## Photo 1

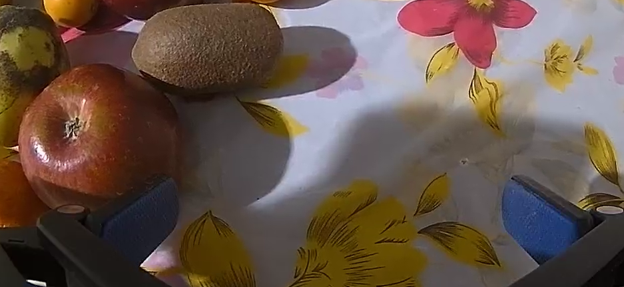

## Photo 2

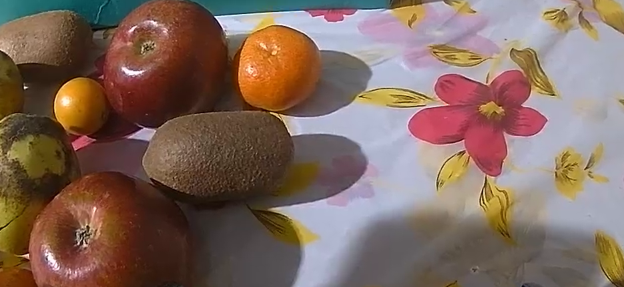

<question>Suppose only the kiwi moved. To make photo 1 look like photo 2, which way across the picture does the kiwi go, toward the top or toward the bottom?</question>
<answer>Toward the bottom</answer>
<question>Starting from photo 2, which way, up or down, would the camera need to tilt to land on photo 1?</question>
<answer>Down</answer>
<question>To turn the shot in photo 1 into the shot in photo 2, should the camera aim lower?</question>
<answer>No</answer>
